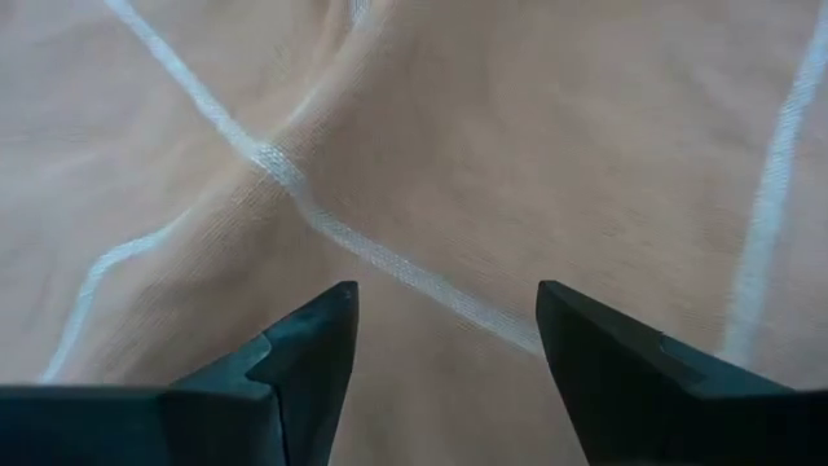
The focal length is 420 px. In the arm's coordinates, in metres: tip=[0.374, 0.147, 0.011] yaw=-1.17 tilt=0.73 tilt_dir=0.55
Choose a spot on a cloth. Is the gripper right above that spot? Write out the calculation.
Cloth: at (453, 150)
Where the gripper would land: (457, 316)
Gap right in the picture: about 0.001 m
Gap up in the picture: about 0.055 m
Picture right, in the arm's axes = (cos(yaw), sin(yaw)) = (cos(-1.17), sin(-1.17)) = (0.390, -0.921)
Picture up, in the arm's axes = (-sin(yaw), cos(yaw)) = (0.921, 0.390)
Move = gap right * picture right + gap up * picture up = 0.001 * (0.390, -0.921) + 0.055 * (0.921, 0.390) = (0.051, 0.021) m
New position = tip + move = (0.374, 0.147) + (0.051, 0.021) = (0.425, 0.168) m
Length of the move = sqrt(0.051^2 + 0.021^2) = 0.055 m
Lined up (within 0.02 m)? 0.055 >= 0.02, so no
